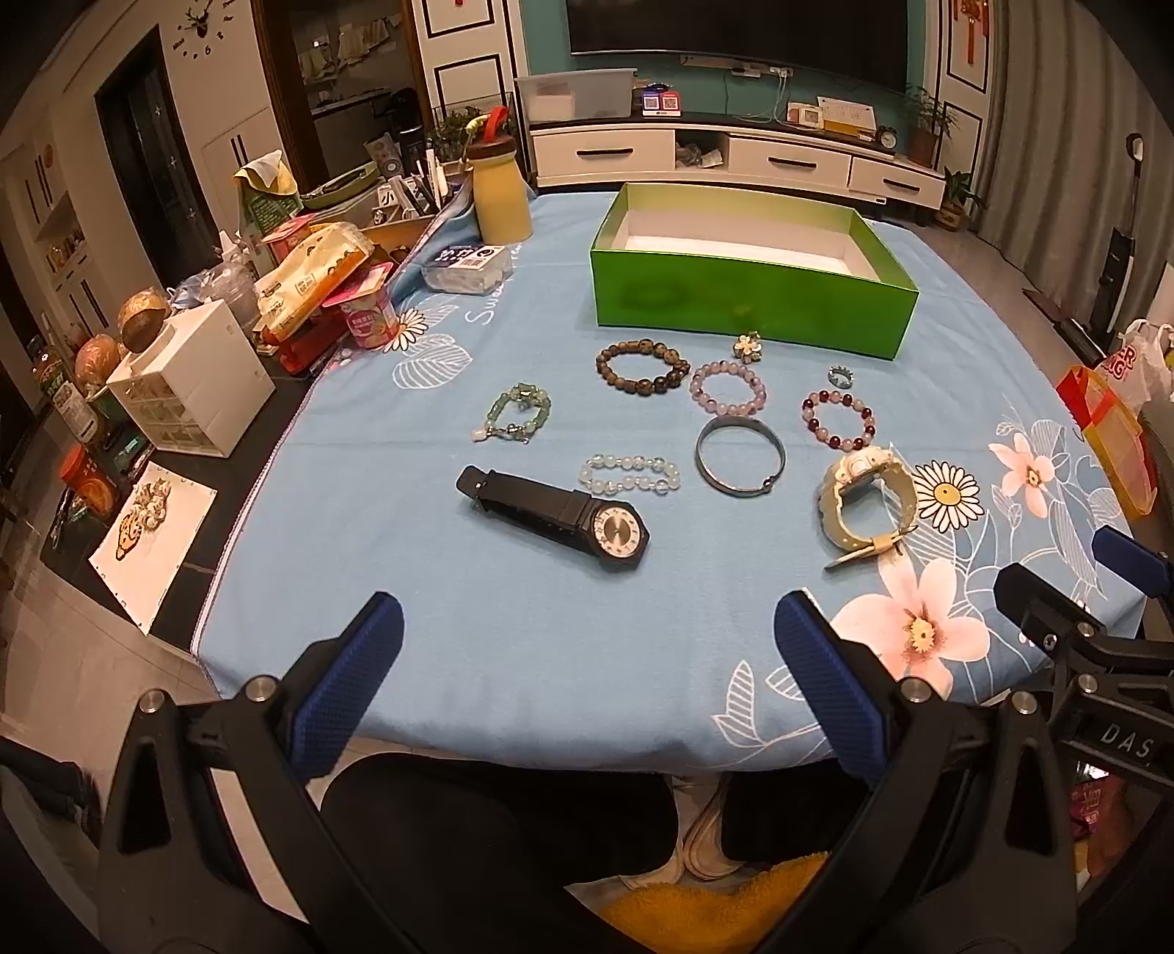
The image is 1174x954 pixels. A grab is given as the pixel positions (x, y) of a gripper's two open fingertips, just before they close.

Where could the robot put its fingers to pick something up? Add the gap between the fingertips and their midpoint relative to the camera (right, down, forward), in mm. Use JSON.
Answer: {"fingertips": [[492, 550], [632, 492]], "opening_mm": 85, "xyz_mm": [-13, 31, 249]}

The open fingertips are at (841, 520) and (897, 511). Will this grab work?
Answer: No

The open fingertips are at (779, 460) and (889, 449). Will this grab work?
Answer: No

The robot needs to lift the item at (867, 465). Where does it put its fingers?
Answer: [[809, 468], [916, 556]]

